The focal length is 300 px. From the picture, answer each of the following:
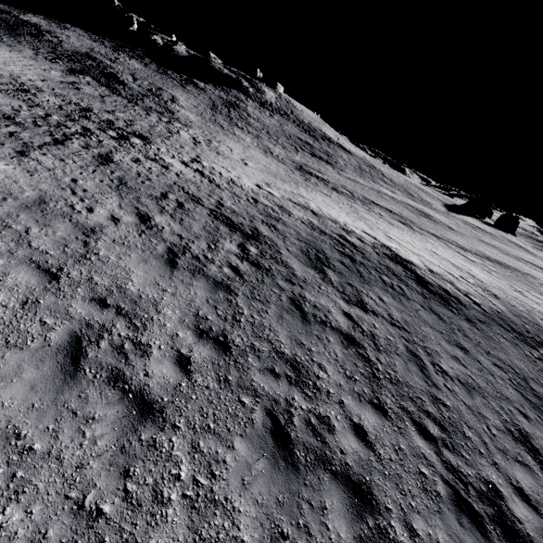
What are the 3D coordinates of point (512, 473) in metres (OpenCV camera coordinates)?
(5.82, 4.88, 6.95)

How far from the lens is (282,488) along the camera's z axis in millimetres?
4923

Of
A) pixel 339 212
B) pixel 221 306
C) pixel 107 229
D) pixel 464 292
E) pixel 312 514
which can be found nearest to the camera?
pixel 312 514

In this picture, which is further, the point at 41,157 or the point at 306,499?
the point at 41,157

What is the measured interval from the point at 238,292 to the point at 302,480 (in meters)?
4.97

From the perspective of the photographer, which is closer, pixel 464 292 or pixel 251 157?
pixel 464 292

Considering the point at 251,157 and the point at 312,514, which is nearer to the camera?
the point at 312,514

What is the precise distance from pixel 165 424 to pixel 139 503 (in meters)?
1.13

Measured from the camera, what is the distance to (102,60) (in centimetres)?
4263

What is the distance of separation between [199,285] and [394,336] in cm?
659

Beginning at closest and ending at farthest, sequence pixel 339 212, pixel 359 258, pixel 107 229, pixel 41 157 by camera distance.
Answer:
1. pixel 107 229
2. pixel 41 157
3. pixel 359 258
4. pixel 339 212

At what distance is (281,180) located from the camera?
26.7m

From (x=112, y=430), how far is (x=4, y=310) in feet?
10.4

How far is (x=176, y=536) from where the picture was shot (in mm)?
3948

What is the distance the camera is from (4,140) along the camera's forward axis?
1170 centimetres

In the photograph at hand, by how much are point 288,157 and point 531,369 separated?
36.3 metres

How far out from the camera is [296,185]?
27066 mm

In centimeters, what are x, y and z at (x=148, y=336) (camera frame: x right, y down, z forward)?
(-262, 140, 633)

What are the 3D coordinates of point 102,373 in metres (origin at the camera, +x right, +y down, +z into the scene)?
(-3.03, 1.84, 5.32)

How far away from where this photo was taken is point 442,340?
10.8 meters

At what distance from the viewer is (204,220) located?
12077 mm

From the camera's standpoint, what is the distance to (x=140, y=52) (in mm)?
58155

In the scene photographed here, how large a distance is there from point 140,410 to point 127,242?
208 inches
